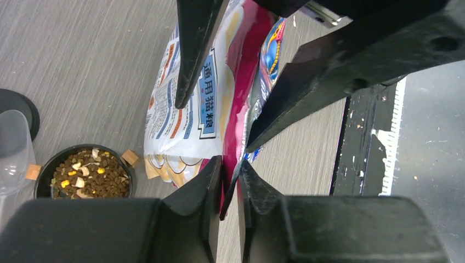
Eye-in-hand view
Input: If you want to line up with the black bowl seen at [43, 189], is it a left or a right move?
Output: left
Input: What's the distance to the black bowl from the camera position? In millimeters, please. No need to be exact. Number only.
Output: 337
